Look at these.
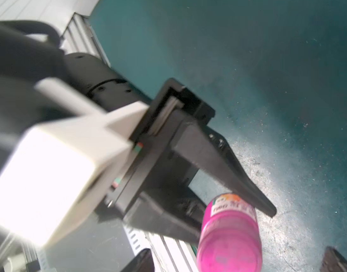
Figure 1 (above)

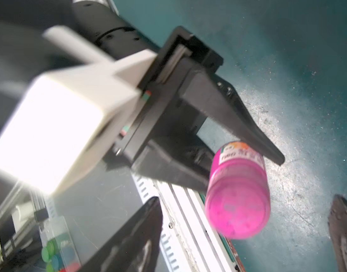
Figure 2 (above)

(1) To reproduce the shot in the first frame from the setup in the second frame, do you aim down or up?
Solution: up
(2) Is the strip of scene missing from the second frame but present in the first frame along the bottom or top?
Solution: top
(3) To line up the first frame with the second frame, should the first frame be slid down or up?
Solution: up
